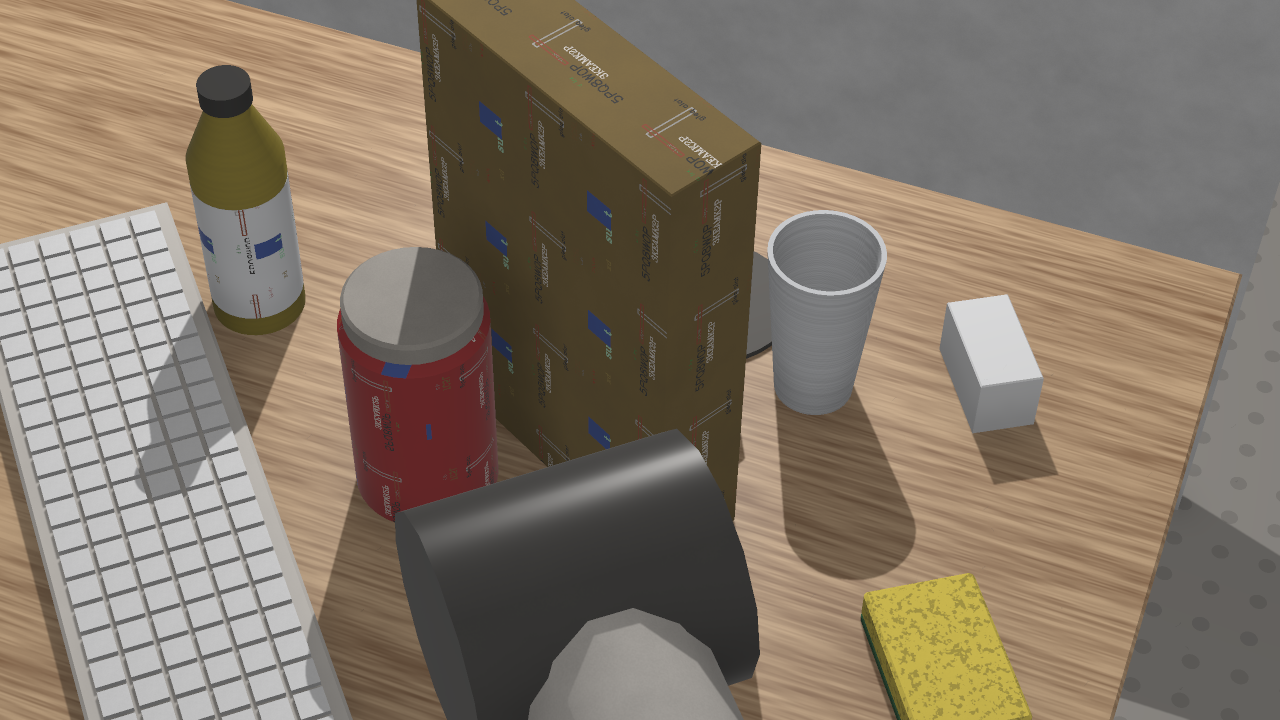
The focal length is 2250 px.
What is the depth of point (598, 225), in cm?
110.3
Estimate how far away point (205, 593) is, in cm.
121.6
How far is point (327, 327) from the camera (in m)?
1.370
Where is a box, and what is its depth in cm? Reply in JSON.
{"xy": [990, 363], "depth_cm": 130.1}
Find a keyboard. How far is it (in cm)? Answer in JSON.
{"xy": [150, 486], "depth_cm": 126.5}
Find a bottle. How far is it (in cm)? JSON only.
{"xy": [243, 208], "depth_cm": 128.6}
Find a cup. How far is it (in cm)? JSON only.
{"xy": [817, 319], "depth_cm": 125.5}
